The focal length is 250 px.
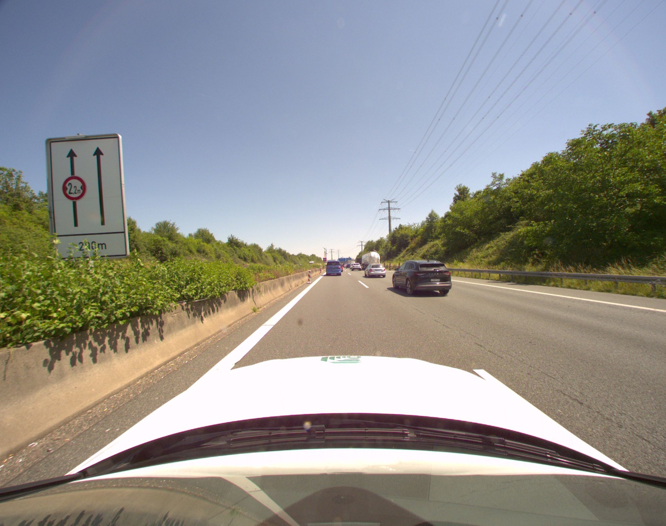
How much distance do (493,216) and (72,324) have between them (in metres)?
37.3

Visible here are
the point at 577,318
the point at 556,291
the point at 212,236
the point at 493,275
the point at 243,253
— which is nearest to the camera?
the point at 577,318

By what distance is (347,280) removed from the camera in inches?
881

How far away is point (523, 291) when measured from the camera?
39.5ft

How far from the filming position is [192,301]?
190 inches

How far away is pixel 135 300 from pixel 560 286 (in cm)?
1840

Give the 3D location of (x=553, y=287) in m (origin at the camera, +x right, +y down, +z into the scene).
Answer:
(11.63, 1.37, 13.42)

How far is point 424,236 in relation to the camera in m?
61.3

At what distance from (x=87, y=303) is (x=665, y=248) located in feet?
74.0

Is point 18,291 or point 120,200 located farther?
point 120,200

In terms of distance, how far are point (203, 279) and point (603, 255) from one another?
2241 centimetres

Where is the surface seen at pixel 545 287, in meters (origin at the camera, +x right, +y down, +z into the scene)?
(11.35, 1.38, 13.61)

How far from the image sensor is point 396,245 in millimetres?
76755

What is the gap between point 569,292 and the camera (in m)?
11.1

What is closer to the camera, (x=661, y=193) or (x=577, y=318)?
(x=577, y=318)

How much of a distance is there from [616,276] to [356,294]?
38.9 ft

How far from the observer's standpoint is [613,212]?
14892mm

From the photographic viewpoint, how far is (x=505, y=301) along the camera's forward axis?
9.07m

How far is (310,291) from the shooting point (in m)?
13.3

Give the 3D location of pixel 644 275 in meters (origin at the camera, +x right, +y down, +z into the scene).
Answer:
(12.72, 0.57, 10.34)

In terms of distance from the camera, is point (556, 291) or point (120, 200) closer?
point (120, 200)

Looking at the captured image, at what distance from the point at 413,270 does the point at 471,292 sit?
313 cm

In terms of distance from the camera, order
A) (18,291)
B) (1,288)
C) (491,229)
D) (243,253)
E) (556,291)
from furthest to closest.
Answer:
(243,253)
(491,229)
(556,291)
(18,291)
(1,288)
